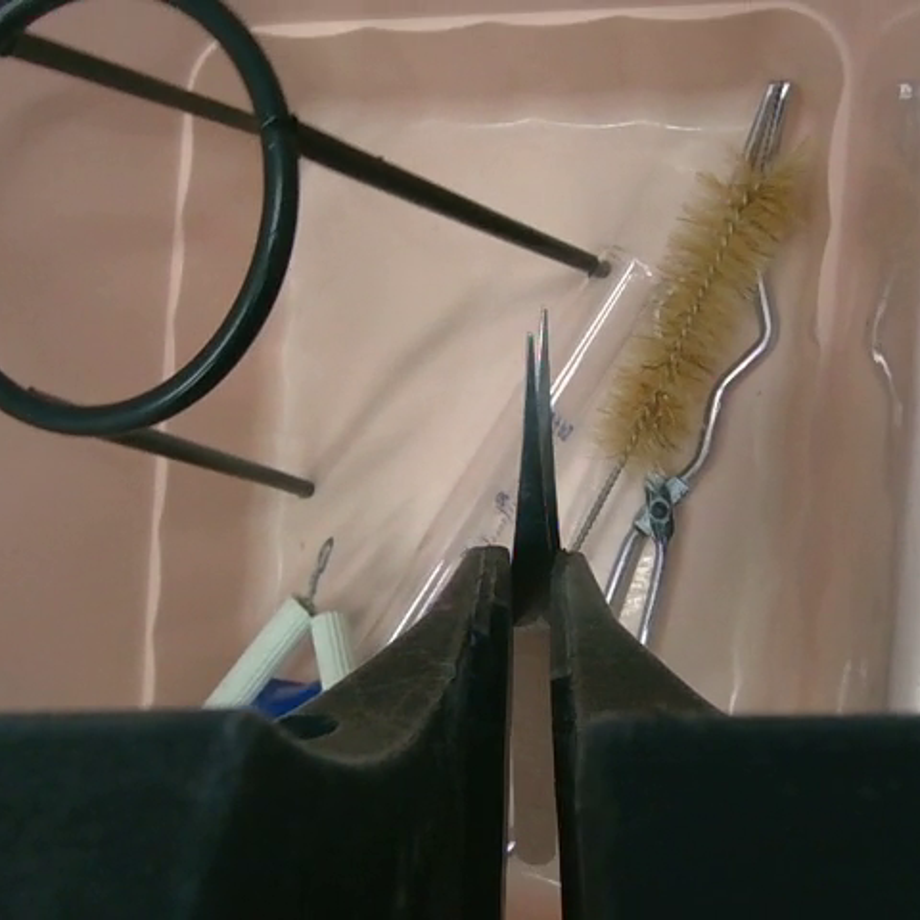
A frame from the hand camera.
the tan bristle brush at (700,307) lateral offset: 4 cm to the right
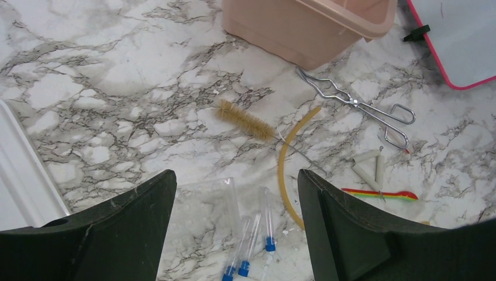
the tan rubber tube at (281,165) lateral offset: 5 cm to the right
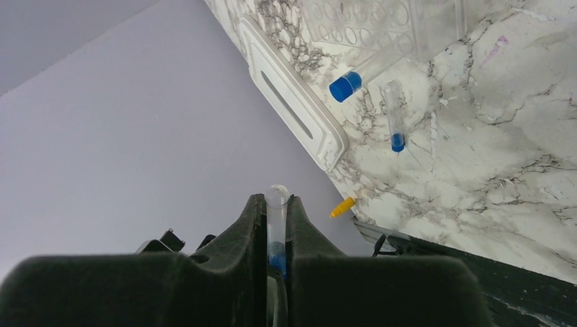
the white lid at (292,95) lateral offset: 1 cm to the right
